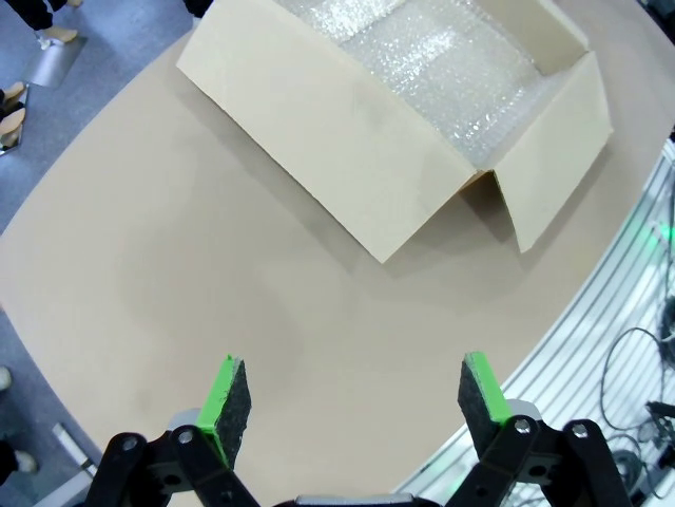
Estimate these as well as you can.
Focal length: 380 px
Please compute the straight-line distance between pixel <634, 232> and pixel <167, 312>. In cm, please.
77.3 cm
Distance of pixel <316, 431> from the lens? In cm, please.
39.1 cm
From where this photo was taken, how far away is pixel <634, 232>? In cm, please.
56.3 cm
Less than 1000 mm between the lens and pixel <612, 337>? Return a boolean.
true
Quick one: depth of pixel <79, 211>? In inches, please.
15.8 in
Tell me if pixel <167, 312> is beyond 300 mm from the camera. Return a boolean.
true
